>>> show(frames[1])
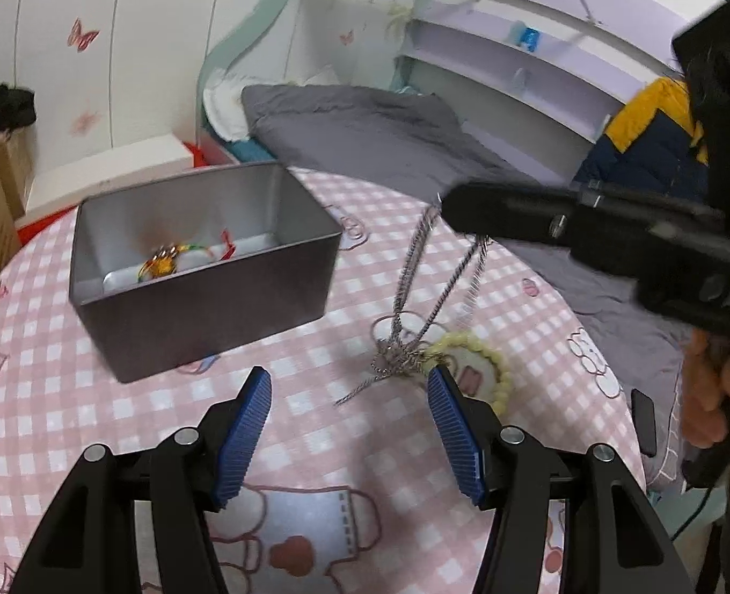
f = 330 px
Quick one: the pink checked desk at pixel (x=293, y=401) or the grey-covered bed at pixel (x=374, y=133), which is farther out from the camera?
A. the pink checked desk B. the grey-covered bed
B. the grey-covered bed
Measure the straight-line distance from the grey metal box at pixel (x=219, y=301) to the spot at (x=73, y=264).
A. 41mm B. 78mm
B. 78mm
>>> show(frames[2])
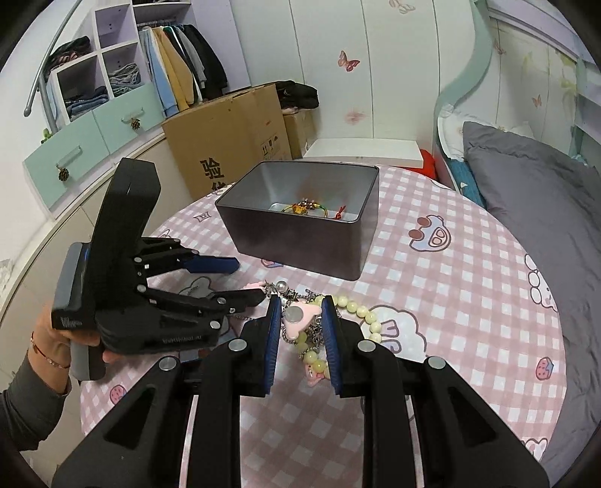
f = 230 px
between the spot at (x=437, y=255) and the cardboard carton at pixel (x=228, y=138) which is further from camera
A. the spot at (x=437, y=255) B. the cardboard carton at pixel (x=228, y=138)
B. the cardboard carton at pixel (x=228, y=138)
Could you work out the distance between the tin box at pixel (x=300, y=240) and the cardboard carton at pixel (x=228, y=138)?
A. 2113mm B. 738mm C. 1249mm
B. 738mm
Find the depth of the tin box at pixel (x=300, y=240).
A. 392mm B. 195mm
B. 195mm
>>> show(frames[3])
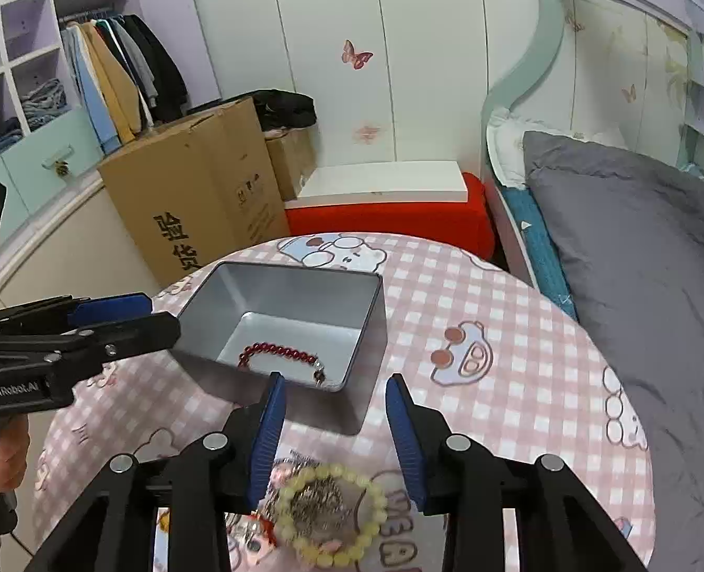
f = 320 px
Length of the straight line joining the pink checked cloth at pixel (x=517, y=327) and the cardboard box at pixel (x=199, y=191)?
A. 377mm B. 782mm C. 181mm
B. 782mm
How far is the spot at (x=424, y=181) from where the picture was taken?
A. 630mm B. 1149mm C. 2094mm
B. 1149mm
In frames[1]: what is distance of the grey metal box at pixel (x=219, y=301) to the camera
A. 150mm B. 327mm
A. 150mm
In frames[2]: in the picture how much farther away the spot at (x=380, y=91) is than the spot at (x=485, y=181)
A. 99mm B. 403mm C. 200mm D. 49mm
B. 403mm
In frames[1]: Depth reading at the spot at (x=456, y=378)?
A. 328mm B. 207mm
B. 207mm
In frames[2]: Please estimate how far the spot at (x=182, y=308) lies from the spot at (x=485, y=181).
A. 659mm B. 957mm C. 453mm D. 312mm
B. 957mm
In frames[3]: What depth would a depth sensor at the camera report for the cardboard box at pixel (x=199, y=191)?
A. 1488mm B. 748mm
B. 748mm
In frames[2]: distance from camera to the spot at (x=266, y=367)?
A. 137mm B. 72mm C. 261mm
B. 72mm
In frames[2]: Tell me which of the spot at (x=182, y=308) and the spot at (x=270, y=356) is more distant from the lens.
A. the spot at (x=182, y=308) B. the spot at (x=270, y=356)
A. the spot at (x=182, y=308)
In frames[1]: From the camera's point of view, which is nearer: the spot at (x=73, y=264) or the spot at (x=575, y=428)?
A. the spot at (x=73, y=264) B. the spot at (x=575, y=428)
A. the spot at (x=73, y=264)
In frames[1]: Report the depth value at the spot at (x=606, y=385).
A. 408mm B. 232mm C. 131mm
B. 232mm
